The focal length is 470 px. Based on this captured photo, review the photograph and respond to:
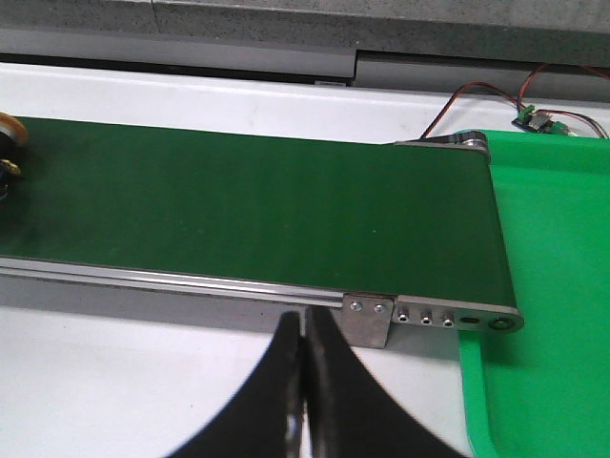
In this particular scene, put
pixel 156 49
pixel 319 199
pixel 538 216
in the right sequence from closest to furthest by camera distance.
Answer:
1. pixel 319 199
2. pixel 538 216
3. pixel 156 49

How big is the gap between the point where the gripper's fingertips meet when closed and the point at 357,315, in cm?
20.6

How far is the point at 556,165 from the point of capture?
45.9cm

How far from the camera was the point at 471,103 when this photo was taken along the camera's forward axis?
540 millimetres

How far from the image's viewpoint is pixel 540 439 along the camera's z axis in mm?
305

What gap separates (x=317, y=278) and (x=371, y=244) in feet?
0.154

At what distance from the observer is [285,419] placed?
69 mm

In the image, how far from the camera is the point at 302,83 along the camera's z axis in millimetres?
577

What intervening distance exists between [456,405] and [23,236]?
1.060 feet

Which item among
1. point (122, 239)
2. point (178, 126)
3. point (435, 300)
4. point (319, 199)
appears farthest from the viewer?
point (178, 126)

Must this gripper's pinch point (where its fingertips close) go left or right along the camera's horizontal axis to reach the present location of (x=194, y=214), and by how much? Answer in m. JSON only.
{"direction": "left", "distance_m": 0.082}

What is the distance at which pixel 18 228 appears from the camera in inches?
13.30

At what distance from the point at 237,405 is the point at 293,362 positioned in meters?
0.016

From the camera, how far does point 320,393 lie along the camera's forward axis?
80mm

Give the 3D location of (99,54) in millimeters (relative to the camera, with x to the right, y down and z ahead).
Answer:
(-245, -197, 572)

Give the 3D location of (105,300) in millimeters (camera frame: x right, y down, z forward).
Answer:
(-159, 66, 381)

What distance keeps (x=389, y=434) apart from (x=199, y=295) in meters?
0.272

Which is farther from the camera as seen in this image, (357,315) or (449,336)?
(449,336)

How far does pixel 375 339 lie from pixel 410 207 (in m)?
0.100

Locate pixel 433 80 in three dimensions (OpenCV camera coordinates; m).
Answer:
(0.153, -0.160, 0.551)

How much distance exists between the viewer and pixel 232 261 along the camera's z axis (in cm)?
31.9

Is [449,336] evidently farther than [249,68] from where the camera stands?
No

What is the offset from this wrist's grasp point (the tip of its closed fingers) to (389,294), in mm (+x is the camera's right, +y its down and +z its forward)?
(53, 17, 186)

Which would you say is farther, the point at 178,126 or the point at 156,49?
the point at 156,49

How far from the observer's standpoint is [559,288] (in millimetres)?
377

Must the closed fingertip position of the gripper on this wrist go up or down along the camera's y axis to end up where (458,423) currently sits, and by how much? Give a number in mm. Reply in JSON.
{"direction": "down", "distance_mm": 105}

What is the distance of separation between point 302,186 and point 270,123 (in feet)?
0.596
